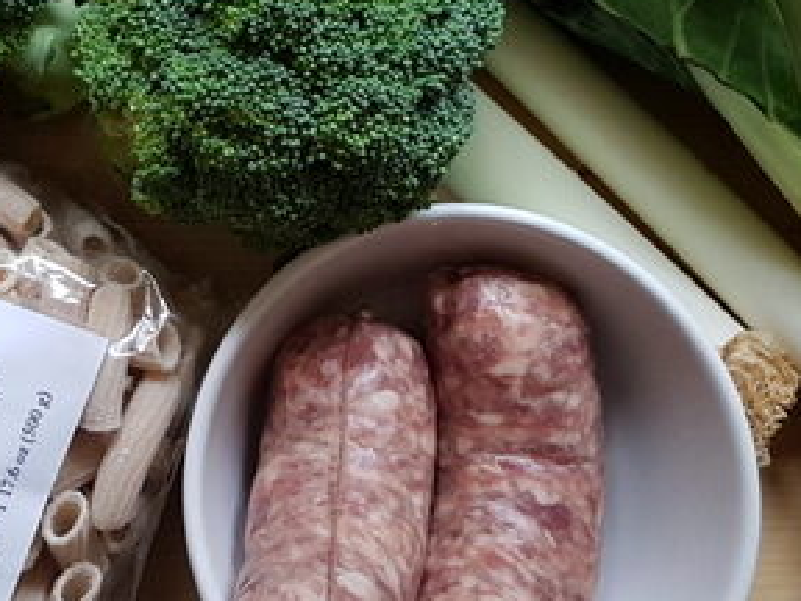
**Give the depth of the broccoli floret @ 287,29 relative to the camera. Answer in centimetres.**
57.3

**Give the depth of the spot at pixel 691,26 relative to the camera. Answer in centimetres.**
59.3

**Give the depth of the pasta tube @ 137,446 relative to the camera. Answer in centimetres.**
58.5

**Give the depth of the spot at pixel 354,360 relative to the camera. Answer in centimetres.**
59.1

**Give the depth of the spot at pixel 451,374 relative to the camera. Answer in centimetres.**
60.0

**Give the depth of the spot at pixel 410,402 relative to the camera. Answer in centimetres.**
59.3

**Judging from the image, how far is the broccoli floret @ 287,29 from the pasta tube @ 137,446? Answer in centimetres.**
10.3

